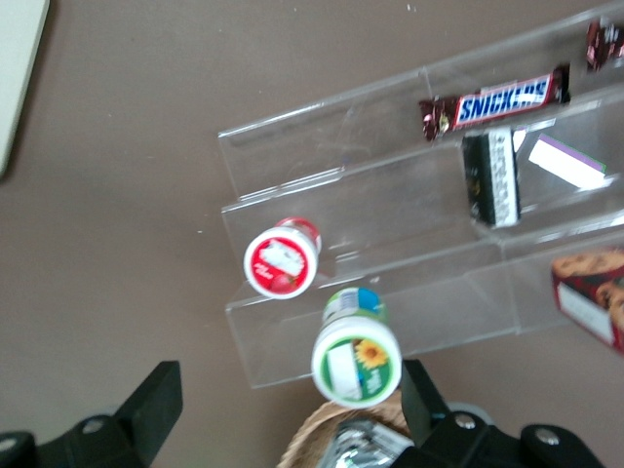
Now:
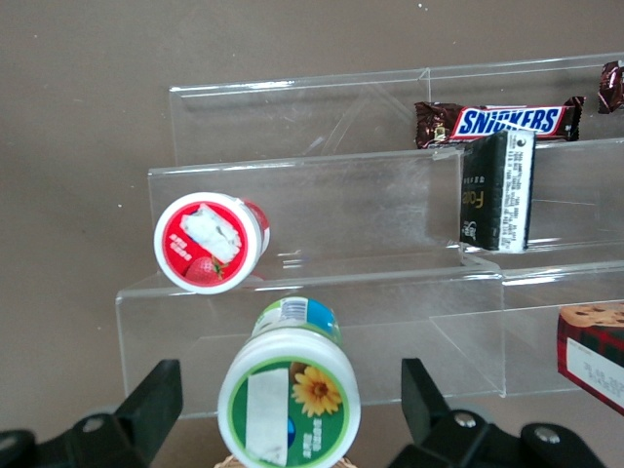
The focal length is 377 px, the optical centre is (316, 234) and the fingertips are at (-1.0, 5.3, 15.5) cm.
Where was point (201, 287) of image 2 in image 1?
[283, 294]
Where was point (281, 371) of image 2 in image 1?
[346, 345]
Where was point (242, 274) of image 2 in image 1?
[308, 281]
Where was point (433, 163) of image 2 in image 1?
[439, 157]
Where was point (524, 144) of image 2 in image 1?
[503, 140]
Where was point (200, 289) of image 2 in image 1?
[282, 296]
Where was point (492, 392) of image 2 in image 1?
[509, 331]
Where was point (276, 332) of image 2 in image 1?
[339, 321]
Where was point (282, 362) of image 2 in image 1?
[345, 340]
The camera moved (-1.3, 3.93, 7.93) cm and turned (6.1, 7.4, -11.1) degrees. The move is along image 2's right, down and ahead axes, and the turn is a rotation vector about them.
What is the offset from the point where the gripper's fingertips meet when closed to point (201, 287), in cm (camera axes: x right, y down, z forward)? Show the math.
In image 1: (283, 294)
Lens distortion: small
With the camera's turn undone = (283, 294) rotated by (-6.1, -7.4, 11.1) degrees = (217, 325)
Parallax in y = 325 − 287 = 38 px
Pixels from centre = 325 − 234 = 91 px
Depth = (focal length × move down − pixels from centre × move ahead) / parallax = (377 × 3.93 − 91 × 7.93) / 38 = (1481.61 − 721.63) / 38 = 759.98 / 38 = 20.0 cm
Right of the camera = (x − centre x) × depth / focal length = (201 − 316) × 20.0 / 377 = -6.1 cm
Down from the camera = (y − centre y) × depth / focal length = (287 − 234) × 20.0 / 377 = 2.8 cm
Offset = (right, down, depth) − fingertips = (-6.1, 2.8, 20.0) − (-1.0, 5.3, 15.5) = (-5.1, -2.5, 4.5) cm
Would the fingertips close on that exact spot? no
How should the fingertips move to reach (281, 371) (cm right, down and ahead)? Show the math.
In image 1: (346, 345)
Lens distortion: small, but the shift is too small to rely on once the turn is undone
Depth by eye ≈ 13.8 cm
Right of the camera = (x − centre x) × depth / focal length = (281 − 316) × 13.8 / 377 = -1.3 cm
Down from the camera = (y − centre y) × depth / focal length = (371 − 234) × 13.8 / 377 = 5.0 cm
Offset = (right, down, depth) − fingertips = (-1.3, 5.0, 13.8) − (-1.0, 5.3, 15.5) = (-0.3, -0.3, -1.7) cm
Would the fingertips close on that exact spot? yes
